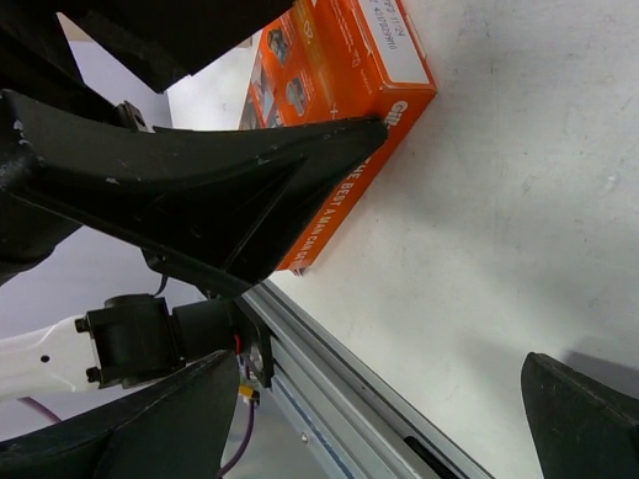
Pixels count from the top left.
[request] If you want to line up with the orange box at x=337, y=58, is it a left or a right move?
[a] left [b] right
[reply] a
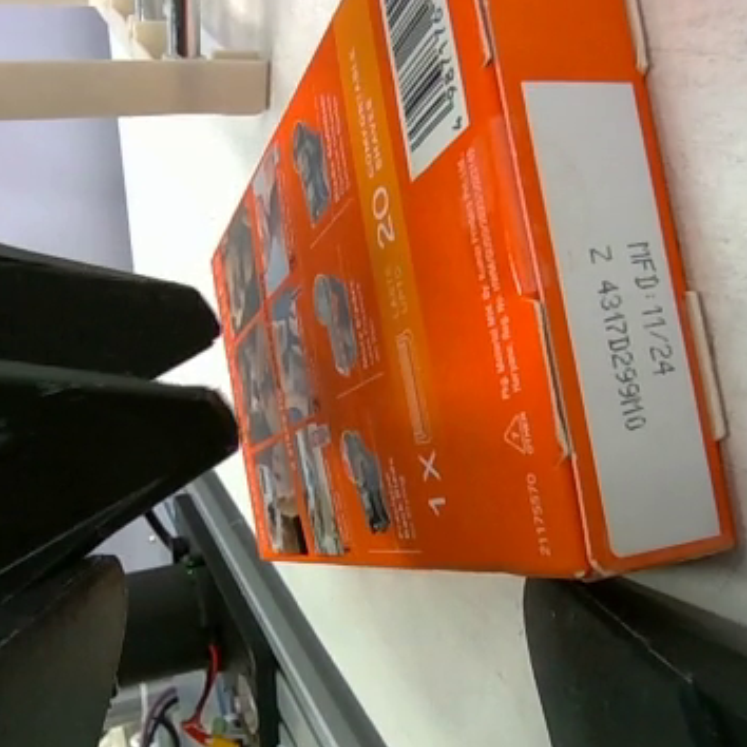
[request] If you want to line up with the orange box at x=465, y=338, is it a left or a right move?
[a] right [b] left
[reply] a
